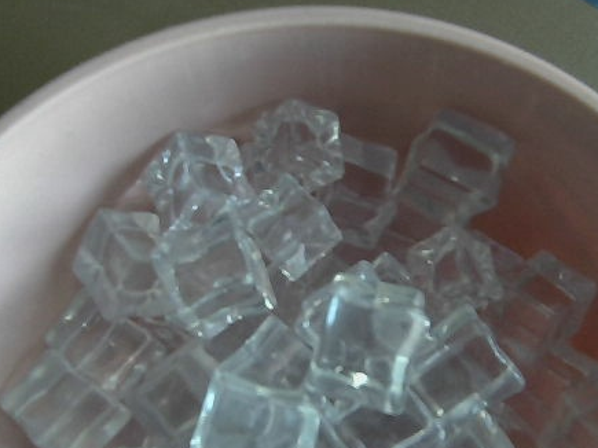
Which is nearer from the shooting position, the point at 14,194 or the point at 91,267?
the point at 14,194

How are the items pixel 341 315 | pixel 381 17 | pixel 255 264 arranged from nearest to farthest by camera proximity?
pixel 381 17, pixel 341 315, pixel 255 264

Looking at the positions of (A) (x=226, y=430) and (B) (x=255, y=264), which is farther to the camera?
(B) (x=255, y=264)

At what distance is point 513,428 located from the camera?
0.17m

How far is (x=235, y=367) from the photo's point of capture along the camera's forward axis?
160 millimetres

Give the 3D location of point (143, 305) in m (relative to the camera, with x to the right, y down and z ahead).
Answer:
(-0.042, 0.022, 0.172)

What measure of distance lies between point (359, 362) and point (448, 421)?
34mm

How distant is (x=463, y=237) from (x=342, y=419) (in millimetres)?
59

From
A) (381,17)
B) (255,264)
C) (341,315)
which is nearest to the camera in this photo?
(381,17)

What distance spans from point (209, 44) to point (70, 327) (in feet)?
0.32

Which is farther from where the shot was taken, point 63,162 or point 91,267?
point 91,267

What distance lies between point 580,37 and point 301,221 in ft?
0.42

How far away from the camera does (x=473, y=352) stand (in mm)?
162

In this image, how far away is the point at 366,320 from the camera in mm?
146

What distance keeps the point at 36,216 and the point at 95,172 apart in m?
0.02

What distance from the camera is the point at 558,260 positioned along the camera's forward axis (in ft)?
0.59

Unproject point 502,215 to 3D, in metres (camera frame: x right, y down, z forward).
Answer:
(0.056, -0.002, 0.174)

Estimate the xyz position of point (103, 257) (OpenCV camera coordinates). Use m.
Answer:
(-0.053, 0.009, 0.175)

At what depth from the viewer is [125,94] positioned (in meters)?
0.14

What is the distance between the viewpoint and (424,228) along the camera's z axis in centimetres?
17.2

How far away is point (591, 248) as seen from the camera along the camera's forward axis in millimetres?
167

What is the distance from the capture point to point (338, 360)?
0.15 meters

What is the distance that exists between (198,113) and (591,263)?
112 millimetres
